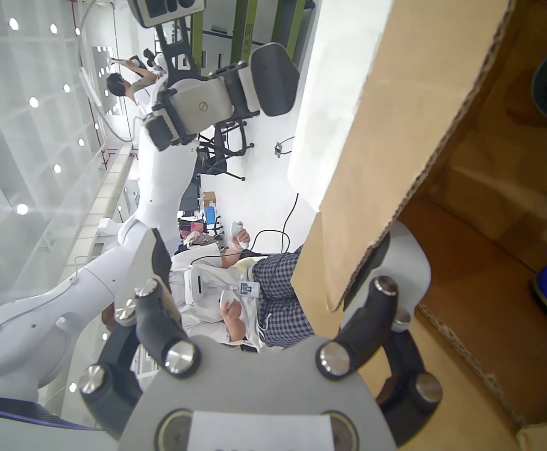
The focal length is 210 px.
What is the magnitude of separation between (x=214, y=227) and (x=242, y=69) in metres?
4.17

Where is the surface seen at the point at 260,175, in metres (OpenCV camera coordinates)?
(-0.088, -0.440, 2.265)

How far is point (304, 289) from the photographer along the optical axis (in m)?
0.24

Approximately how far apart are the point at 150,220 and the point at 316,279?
14.02 inches

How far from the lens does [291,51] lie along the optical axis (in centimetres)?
128.6

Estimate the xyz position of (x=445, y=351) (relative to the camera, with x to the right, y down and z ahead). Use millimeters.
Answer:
(102, 78, 105)

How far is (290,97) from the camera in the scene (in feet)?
0.62

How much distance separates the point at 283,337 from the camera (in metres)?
0.79

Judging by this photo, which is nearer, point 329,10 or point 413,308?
point 413,308

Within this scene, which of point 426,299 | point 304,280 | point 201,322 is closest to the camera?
point 426,299

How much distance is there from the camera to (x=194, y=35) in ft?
3.76

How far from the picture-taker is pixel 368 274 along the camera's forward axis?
0.260 feet

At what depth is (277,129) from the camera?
180.3 cm

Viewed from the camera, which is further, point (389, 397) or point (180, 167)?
point (180, 167)

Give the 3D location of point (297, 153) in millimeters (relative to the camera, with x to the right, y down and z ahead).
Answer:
(76, -158, 519)

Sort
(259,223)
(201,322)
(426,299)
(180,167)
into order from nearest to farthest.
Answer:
1. (426,299)
2. (180,167)
3. (201,322)
4. (259,223)

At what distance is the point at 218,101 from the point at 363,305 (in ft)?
0.70

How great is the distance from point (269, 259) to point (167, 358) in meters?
0.88

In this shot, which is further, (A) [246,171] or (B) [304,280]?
(A) [246,171]

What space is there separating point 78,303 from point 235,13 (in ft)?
5.22

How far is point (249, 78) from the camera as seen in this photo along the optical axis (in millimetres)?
185

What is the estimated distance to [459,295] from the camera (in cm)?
13.1

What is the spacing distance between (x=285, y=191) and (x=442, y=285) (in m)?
1.66
